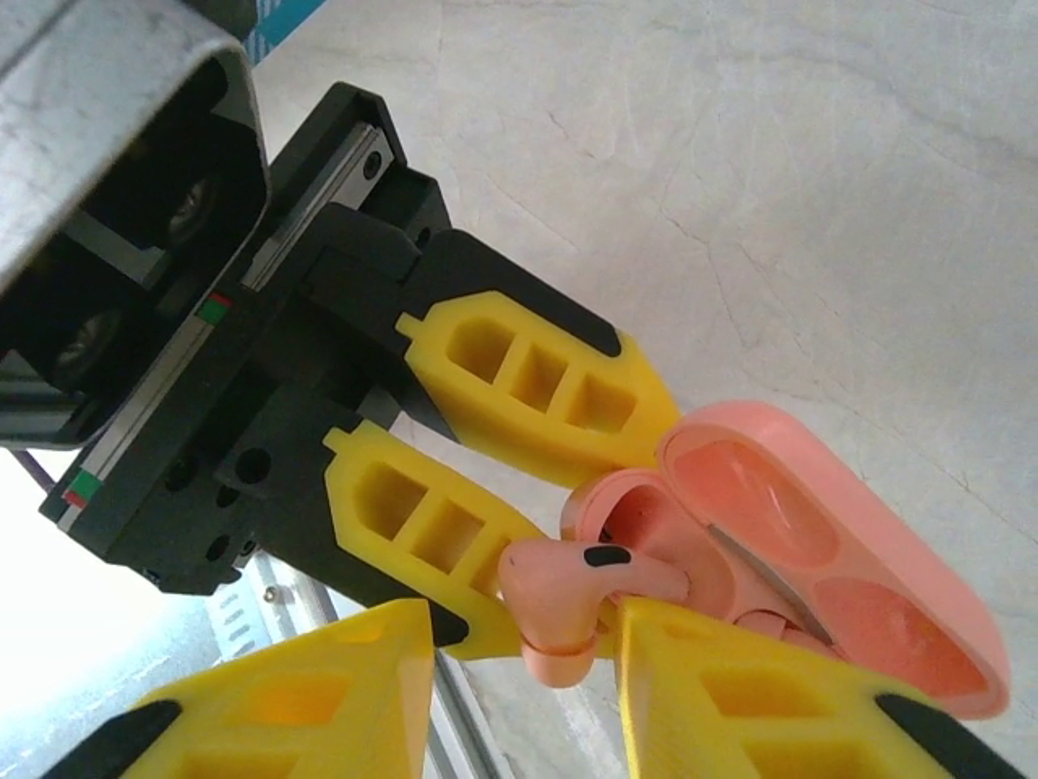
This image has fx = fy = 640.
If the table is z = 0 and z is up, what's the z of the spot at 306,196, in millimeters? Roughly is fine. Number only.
247
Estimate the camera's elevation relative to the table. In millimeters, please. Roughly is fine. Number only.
331
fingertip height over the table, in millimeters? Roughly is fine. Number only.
239
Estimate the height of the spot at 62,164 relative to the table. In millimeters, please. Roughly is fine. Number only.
305
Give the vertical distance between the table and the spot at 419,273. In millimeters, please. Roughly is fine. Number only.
243
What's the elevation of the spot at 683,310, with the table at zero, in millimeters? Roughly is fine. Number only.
0
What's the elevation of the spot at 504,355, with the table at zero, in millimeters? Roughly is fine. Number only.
230
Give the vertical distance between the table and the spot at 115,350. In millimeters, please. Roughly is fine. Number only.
266
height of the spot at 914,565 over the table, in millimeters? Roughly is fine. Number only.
229
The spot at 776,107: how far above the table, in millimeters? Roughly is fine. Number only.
0
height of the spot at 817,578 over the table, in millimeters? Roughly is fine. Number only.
224
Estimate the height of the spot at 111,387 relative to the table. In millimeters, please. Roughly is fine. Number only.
262
